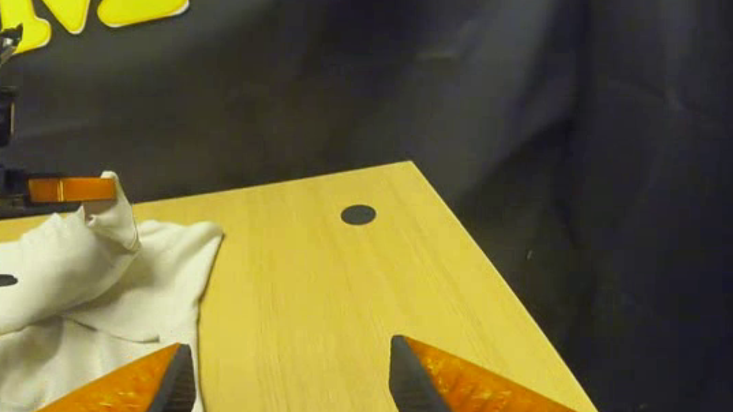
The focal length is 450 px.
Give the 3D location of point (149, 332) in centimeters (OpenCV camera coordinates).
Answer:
(-24.7, 17.7, 45.4)

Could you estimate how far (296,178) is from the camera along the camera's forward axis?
825 millimetres

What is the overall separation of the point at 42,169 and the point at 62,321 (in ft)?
1.298

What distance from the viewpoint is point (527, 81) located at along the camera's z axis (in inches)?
31.11

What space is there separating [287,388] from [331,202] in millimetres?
390

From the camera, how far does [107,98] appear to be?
625 mm

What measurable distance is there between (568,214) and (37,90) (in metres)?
1.086

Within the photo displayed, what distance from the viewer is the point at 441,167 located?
2.933ft

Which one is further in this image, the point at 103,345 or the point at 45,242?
the point at 45,242

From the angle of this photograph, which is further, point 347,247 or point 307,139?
point 307,139

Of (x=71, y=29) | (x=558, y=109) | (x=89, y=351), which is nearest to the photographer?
(x=89, y=351)

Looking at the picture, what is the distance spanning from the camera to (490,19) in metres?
0.728

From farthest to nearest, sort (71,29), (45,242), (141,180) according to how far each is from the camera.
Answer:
(141,180) → (45,242) → (71,29)

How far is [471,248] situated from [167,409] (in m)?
0.538

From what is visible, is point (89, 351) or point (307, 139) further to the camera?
point (307, 139)

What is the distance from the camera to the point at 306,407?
0.387 m

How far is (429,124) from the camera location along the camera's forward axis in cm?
82.9

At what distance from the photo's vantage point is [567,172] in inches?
34.56

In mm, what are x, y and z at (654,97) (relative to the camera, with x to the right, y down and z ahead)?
(501, -185, 607)

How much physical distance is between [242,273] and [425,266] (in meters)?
0.245

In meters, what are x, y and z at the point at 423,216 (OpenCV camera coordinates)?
(0.090, 0.019, 0.683)

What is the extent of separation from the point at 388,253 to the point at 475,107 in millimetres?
409

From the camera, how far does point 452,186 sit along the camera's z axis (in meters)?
0.925
